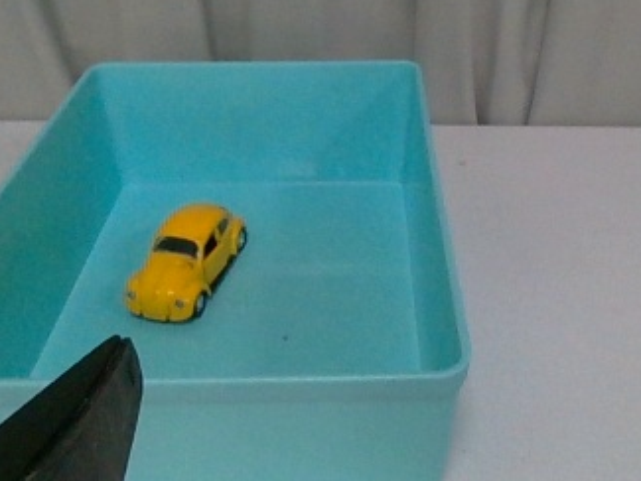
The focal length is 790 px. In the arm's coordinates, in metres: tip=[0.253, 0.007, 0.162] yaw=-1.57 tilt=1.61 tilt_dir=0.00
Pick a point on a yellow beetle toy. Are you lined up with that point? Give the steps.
Yellow beetle toy: pixel (188, 261)
Spot straight below the gripper: below the image
Gap right in the image ≈ -0.112 m
Gap up in the image ≈ 0.308 m
Image right, in the arm's axes = (cos(yaw), sin(yaw)) = (cos(-1.57), sin(-1.57)) = (0.001, -1.000)
Image up, in the arm's axes = (-sin(yaw), cos(yaw)) = (1.000, 0.001)
Move = gap right × image right + gap up × image up = -0.112 × (0.001, -1.000) + 0.308 × (1.000, 0.001) = (0.308, 0.112) m
New position = tip + move = (0.253, 0.007) + (0.308, 0.112) = (0.561, 0.119) m
Length of the move = √(0.308² + 0.112²) = 0.328 m
Lined up (within 0.02 m)? 0.328 ≥ 0.02, so no
